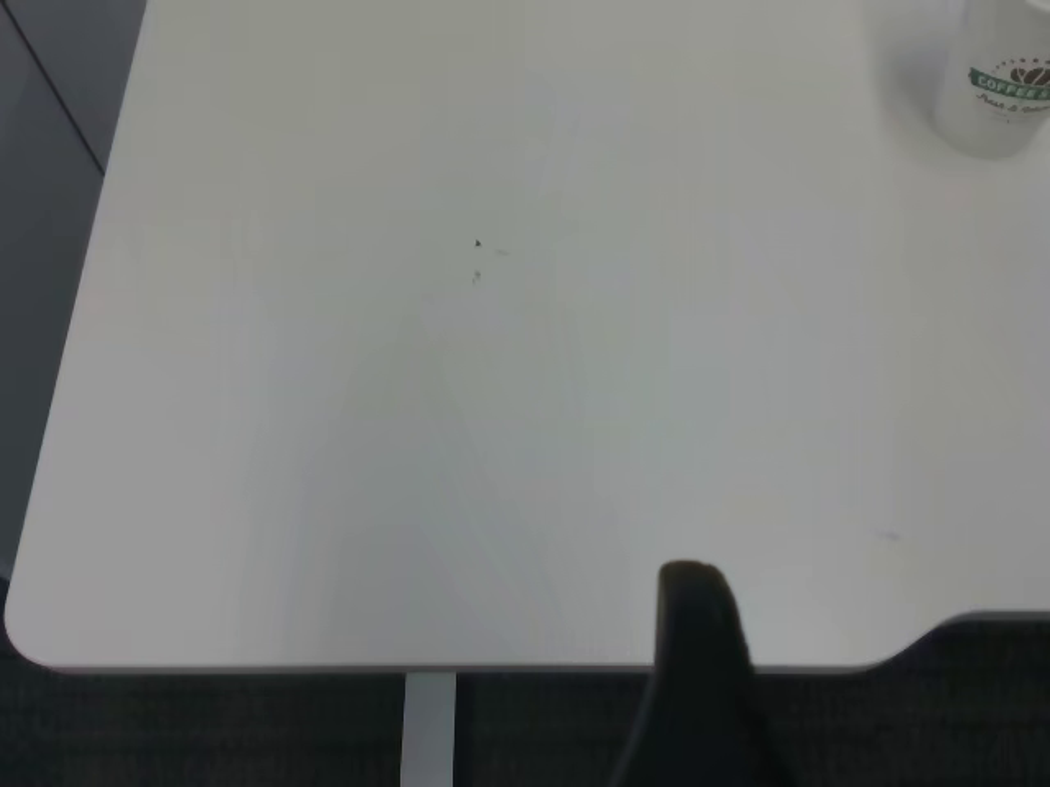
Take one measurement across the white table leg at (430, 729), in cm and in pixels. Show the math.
Physical size ≈ 6.2 cm
Endpoints: (402, 728), (453, 730)
Size in the image = sqrt((453 - 402)^2 + (730 - 728)^2) = 51 px
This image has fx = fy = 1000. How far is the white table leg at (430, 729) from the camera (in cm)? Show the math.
Distance from the camera = focal length * physical size / size in the image = 1000 * 6.2 / 51 = 121.6 cm
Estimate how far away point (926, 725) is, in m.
1.223
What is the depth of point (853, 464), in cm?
53.0
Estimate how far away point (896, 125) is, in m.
0.627
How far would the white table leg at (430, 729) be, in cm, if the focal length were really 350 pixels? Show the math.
Distance from the camera = focal length * physical size / size in the image = 350 * 6.2 / 51 = 42.5 cm
